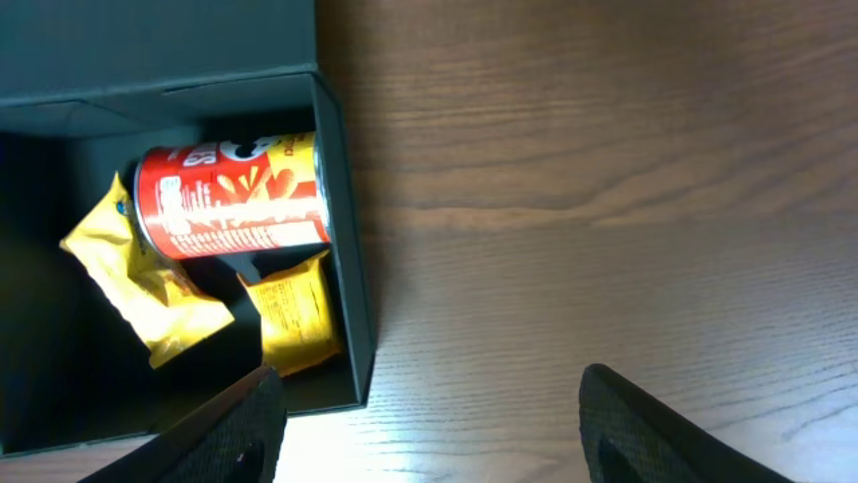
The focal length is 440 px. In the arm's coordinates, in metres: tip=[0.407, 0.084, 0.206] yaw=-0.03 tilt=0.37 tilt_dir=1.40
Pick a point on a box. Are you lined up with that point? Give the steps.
Box: at (136, 75)
Going straight down, the gripper lands at: (410, 269)
Gap right in the image ≈ -0.140 m
Gap up in the image ≈ 0.109 m
Image right, in the arm's axes = (cos(yaw), sin(yaw)) = (cos(-0.03), sin(-0.03)) = (1.000, -0.030)
Image up, in the arm's axes = (-sin(yaw), cos(yaw)) = (0.030, 1.000)
Move = gap right × image right + gap up × image up = -0.140 × (1.000, -0.030) + 0.109 × (0.030, 1.000) = (-0.137, 0.113) m
Goal = tip + move = (0.407, 0.084) + (-0.137, 0.113) = (0.270, 0.197) m
Length of the move = √((-0.137)² + 0.113²) = 0.178 m
Lined up (within 0.02 m)? 0.178 ≥ 0.02, so no
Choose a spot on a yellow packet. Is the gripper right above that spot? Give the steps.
Yellow packet: at (174, 315)
Going straight down, the gripper lands at: (410, 269)
Gap right in the image ≈ -0.146 m
Gap up in the image ≈ -0.023 m
Image right, in the arm's axes = (cos(yaw), sin(yaw)) = (cos(-0.03), sin(-0.03)) = (1.000, -0.030)
Image up, in the arm's axes = (-sin(yaw), cos(yaw)) = (0.030, 1.000)
Move = gap right × image right + gap up × image up = -0.146 × (1.000, -0.030) + (-0.023) × (0.030, 1.000) = (-0.147, -0.019) m
Goal = tip + move = (0.407, 0.084) + (-0.147, -0.019) = (0.260, 0.065) m
Length of the move = √((-0.147)² + (-0.019)²) = 0.148 m
Lined up (within 0.02 m)? 0.148 ≥ 0.02, so no
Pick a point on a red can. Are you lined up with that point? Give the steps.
Red can: at (228, 195)
Going straight down, the gripper lands at: (410, 269)
Gap right in the image ≈ -0.099 m
Gap up in the image ≈ 0.049 m
Image right, in the arm's axes = (cos(yaw), sin(yaw)) = (cos(-0.03), sin(-0.03)) = (1.000, -0.030)
Image up, in the arm's axes = (-sin(yaw), cos(yaw)) = (0.030, 1.000)
Move = gap right × image right + gap up × image up = -0.099 × (1.000, -0.030) + 0.049 × (0.030, 1.000) = (-0.098, 0.052) m
Goal = tip + move = (0.407, 0.084) + (-0.098, 0.052) = (0.309, 0.136) m
Length of the move = √((-0.098)² + 0.052²) = 0.111 m
Lined up (within 0.02 m)? 0.111 ≥ 0.02, so no
